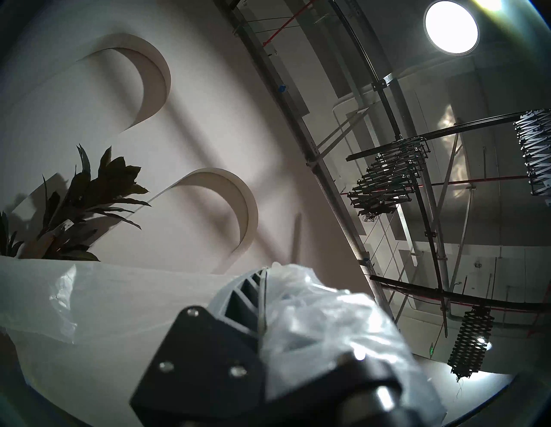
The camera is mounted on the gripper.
Tell me how far into the scene the spot at column 245, row 9 sits, measured from the camera. In m, please. No need to be exact. Just the number. -> 3.2
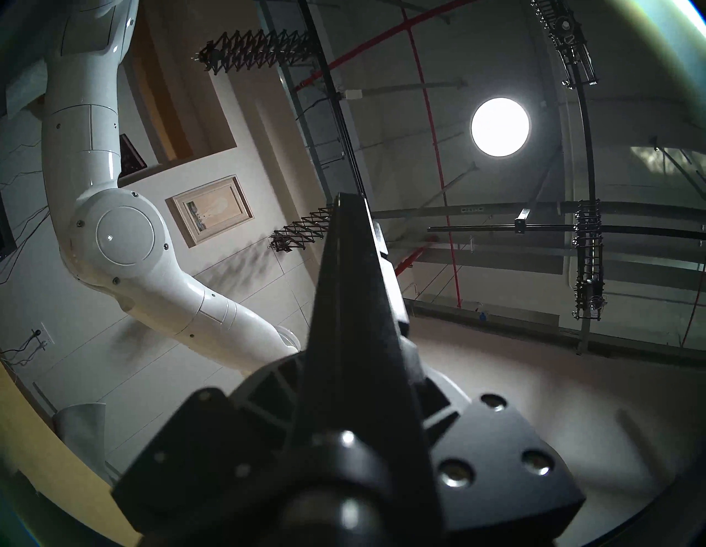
Tell me how far into the scene the spot at column 567, row 395 sits, measured from the camera. In m, please. No need to be exact. Just the number. -> 1.5
